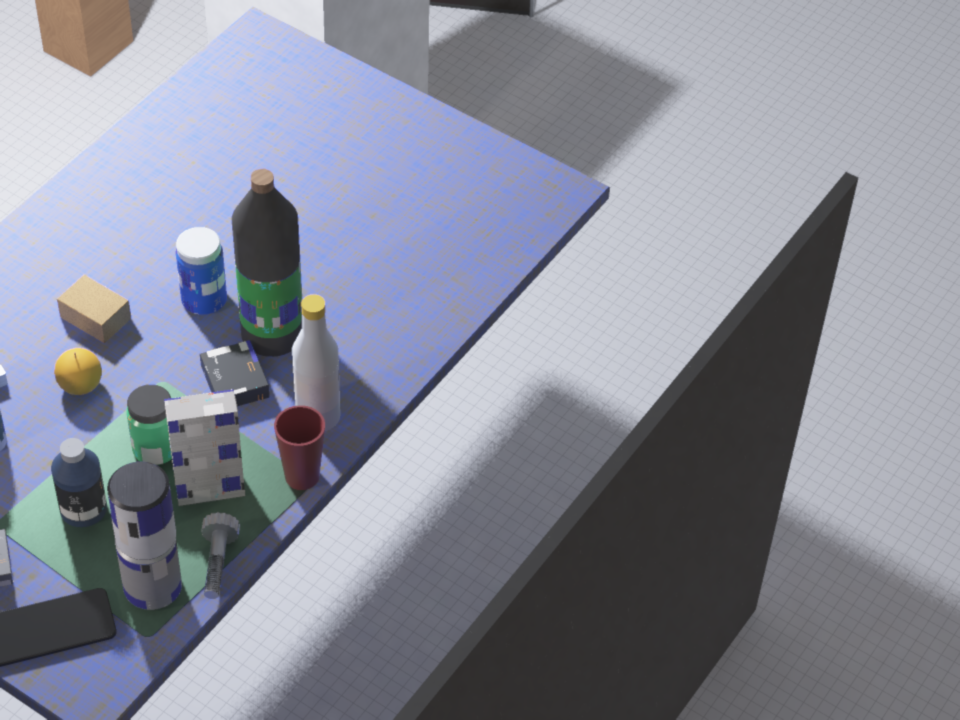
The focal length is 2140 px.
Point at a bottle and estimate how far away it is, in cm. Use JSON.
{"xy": [317, 363], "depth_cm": 278.6}
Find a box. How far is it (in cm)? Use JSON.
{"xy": [235, 372], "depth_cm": 292.1}
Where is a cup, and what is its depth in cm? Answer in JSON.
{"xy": [300, 445], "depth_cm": 274.1}
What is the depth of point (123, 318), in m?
2.993
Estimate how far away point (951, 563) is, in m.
3.804
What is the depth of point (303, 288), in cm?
305.9
